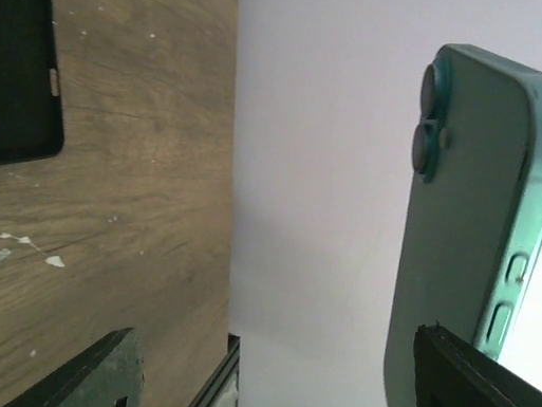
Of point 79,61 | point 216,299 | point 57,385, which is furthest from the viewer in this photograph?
point 216,299

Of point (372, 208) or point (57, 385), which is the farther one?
point (372, 208)

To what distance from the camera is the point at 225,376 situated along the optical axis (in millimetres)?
757

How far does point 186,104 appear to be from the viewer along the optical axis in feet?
1.730

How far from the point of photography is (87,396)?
2.77 inches

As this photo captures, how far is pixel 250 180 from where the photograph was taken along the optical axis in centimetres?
76.4

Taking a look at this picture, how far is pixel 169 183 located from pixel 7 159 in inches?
9.19

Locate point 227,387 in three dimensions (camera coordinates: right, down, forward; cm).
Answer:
(-8.0, 34.0, 76.6)

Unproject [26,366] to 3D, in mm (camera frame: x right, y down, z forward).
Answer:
(-183, 122, 309)

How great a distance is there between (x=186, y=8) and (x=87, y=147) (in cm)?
25.1

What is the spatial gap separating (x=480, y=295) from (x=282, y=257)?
0.691 meters

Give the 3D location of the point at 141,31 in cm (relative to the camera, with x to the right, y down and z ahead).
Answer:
(-13.2, -17.5, 41.8)

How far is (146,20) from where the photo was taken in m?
0.425

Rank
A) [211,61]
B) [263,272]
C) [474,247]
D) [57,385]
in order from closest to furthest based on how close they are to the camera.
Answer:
[57,385] < [474,247] < [211,61] < [263,272]

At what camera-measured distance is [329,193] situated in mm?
735

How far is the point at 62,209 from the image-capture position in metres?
0.333

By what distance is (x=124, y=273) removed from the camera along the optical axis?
16.65 inches

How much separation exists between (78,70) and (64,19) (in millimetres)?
39

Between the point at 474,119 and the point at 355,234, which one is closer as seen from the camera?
the point at 474,119

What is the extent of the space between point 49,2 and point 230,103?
398 millimetres

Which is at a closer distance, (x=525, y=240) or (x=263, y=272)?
(x=525, y=240)

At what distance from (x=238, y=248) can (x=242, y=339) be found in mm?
186

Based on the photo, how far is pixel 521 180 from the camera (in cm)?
7.3
